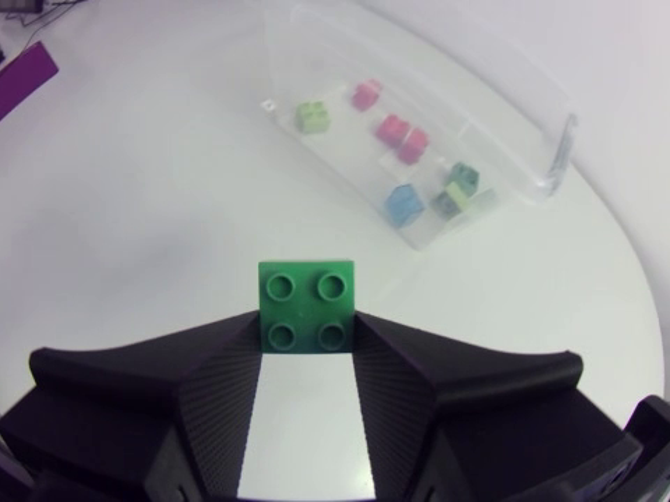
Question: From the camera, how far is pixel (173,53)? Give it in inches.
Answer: Close to 14.7 in.

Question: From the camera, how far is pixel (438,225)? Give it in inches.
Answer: Close to 10.4 in.

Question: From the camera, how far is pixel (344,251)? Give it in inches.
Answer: Close to 12.1 in.

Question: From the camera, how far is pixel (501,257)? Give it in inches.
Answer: Close to 13.6 in.

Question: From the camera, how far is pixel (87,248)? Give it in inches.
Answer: Close to 9.9 in.

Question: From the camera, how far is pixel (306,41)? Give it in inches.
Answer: Close to 8.1 in.

